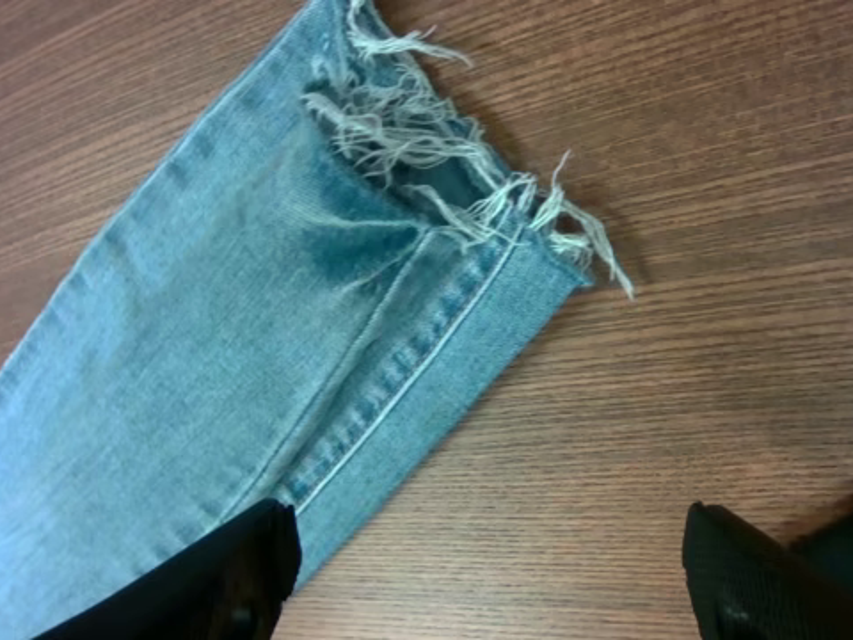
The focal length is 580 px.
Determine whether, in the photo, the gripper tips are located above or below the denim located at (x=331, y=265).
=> Below.
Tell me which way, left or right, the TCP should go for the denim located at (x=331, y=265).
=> Left.
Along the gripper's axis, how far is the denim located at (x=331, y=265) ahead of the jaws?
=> 0.115 meters.
